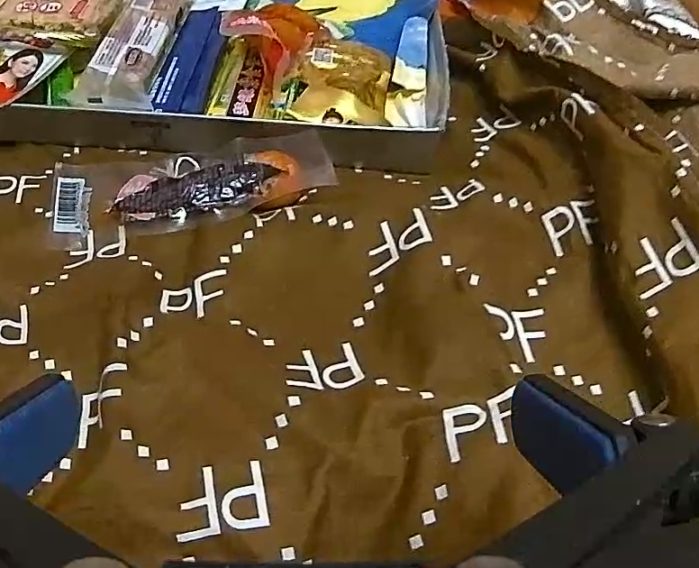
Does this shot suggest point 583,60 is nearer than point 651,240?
No

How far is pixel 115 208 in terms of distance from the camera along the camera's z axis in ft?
1.109

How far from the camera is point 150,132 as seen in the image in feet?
1.222

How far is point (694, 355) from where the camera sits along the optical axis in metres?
0.248

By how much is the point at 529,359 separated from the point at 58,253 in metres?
0.230

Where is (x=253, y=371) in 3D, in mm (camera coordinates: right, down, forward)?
(-37, 35, 263)

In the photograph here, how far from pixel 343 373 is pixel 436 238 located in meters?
0.078

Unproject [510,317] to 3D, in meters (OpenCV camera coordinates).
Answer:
(0.071, 0.016, 0.294)

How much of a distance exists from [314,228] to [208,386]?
0.104 meters

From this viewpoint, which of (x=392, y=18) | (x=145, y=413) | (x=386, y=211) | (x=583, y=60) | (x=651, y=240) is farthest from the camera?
(x=392, y=18)

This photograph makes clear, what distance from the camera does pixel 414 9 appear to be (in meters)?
0.475

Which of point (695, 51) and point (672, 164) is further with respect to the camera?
point (695, 51)

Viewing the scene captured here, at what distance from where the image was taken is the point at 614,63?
38.0 cm

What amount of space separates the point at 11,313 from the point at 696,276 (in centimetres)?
30.6

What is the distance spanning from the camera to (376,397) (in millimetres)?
251

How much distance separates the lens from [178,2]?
0.442 m

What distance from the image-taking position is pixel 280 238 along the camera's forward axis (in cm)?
32.3

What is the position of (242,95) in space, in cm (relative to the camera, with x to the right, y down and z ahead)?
(-6.6, -11.8, 40.7)

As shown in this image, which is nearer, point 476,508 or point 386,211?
point 476,508

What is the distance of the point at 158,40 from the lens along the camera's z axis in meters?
0.409

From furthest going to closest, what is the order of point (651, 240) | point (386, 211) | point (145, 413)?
point (386, 211), point (651, 240), point (145, 413)

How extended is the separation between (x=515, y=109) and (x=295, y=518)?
0.284 metres

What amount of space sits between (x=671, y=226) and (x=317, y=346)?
0.547 feet
